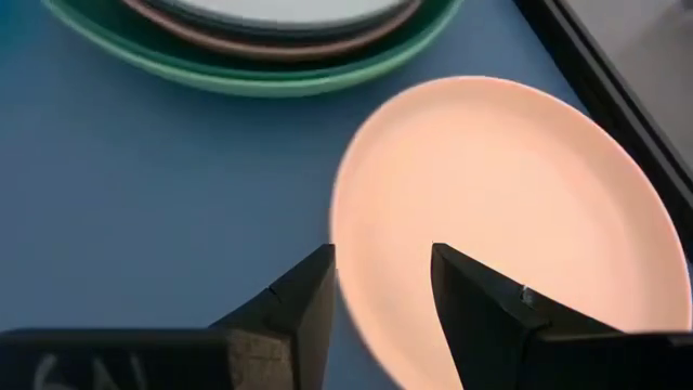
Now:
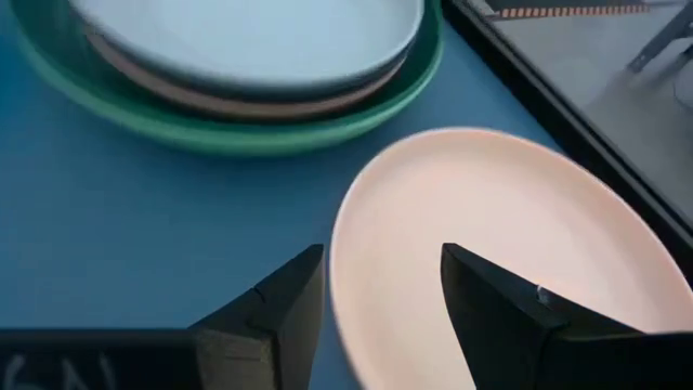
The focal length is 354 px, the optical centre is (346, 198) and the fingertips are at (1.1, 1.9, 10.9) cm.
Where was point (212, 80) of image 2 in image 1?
[223, 20]
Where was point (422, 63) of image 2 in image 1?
[442, 1]
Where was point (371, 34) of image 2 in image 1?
out of view
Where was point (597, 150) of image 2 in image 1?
[617, 106]
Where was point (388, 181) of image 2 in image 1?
[393, 132]
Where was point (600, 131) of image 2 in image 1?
[626, 85]
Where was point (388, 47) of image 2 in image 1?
out of view
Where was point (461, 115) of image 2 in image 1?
[479, 60]
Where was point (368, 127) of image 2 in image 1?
[378, 73]
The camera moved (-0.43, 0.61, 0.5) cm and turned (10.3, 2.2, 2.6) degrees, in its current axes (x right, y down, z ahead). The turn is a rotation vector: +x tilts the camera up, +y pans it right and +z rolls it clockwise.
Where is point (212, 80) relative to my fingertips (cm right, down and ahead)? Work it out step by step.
In image 1: (223, 20)
Lens distortion: small, but there's too little parallax to triangulate reliably
Depth by eye ≈ 16.4 cm
Right of the camera = (x − centre x) × depth / focal length = (212 − 346) × 16.4 / 354 = -6.2 cm
Down from the camera = (y − centre y) × depth / focal length = (80 − 198) × 16.4 / 354 = -5.5 cm
From the fingertips = (right, down, depth) − fingertips = (-6.2, -5.5, 16.4) − (1.1, 1.9, 10.9) = (-7.3, -7.4, 5.5) cm
Is that point where the fingertips would close? no
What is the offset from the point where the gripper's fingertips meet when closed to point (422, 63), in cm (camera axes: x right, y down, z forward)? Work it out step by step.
In image 1: (442, 1)
Lens distortion: small
Without the rotation = (442, 1) rotated by (-10.3, -2.2, -2.6) degrees = (414, 75)
Shift in y = 75 − 63 = 12 px
Pixels from centre = 75 − 198 = -123 px
Depth = (focal length × move down − pixels from centre × move ahead) / shift = (354 × 0.61 − (-123) × 0.5) / 12 = (215.94 − (-61.5)) / 12 = 277.44 / 12 = 23.1 cm
Right of the camera = (x − centre x) × depth / focal length = (422 − 346) × 23.1 / 354 = 5.0 cm
Down from the camera = (y − centre y) × depth / focal length = (63 − 198) × 23.1 / 354 = -8.8 cm
From the fingertips = (right, down, depth) − fingertips = (5.0, -8.8, 23.1) − (1.1, 1.9, 10.9) = (3.9, -10.7, 12.2) cm
Is that point where the fingertips would close? no
